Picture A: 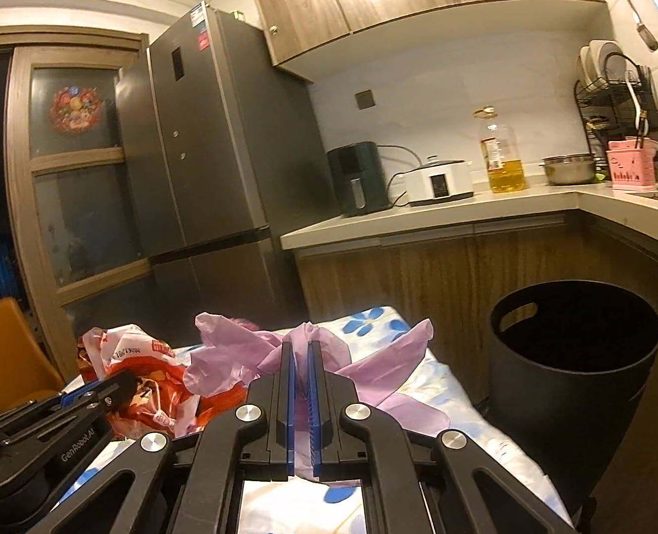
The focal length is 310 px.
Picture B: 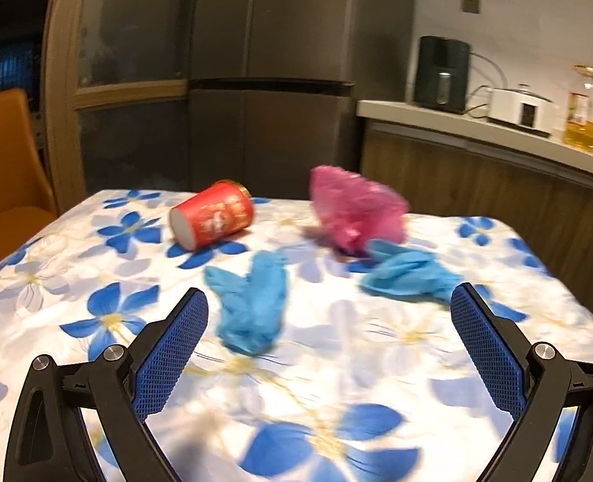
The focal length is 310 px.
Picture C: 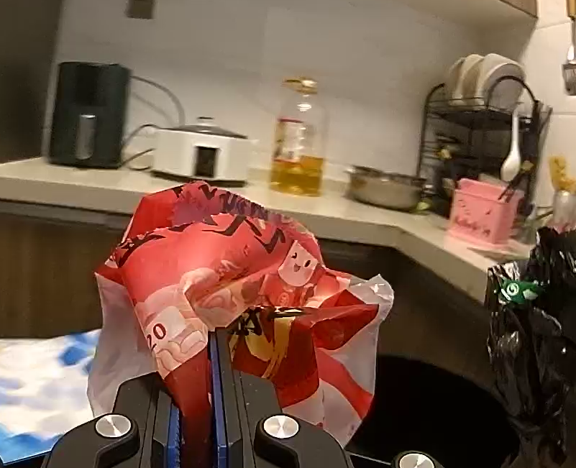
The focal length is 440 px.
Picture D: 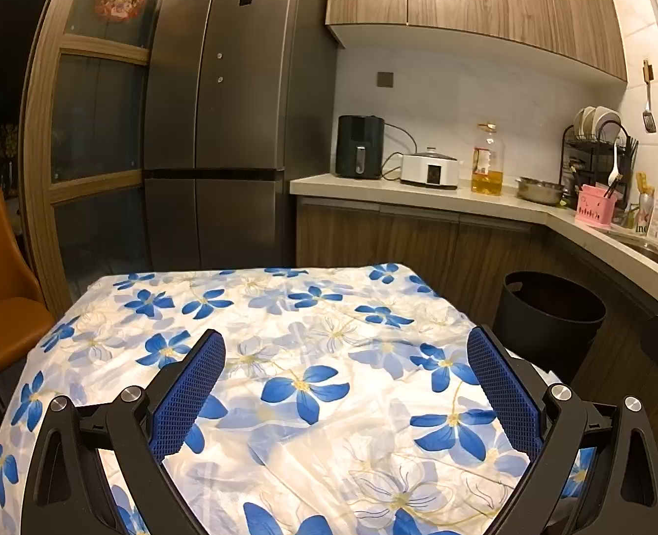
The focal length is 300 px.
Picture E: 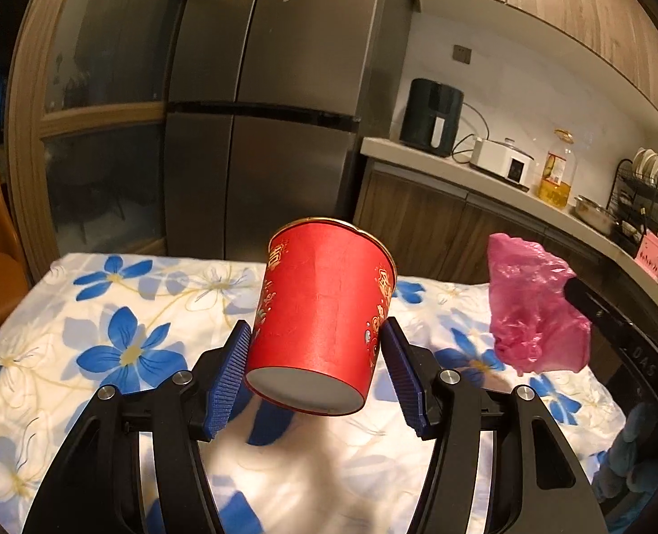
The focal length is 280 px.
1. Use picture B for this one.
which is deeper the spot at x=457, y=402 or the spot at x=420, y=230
My answer is the spot at x=420, y=230.
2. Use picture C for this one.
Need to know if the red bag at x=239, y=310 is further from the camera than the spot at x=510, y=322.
No
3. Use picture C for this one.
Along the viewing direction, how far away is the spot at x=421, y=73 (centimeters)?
That's 151.5 centimeters.
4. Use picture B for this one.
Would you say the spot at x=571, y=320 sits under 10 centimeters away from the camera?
No
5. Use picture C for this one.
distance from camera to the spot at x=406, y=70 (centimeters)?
Depth: 150.1 centimeters.
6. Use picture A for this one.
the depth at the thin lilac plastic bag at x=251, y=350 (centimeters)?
That's 13.9 centimeters.
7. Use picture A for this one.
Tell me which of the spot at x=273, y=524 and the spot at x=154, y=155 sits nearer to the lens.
The spot at x=273, y=524 is closer.
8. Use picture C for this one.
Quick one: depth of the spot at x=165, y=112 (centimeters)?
I'd say 133.4 centimeters.
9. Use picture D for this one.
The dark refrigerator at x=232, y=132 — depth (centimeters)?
It's 96.4 centimeters away.
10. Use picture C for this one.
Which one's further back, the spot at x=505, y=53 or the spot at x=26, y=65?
It's the spot at x=505, y=53.
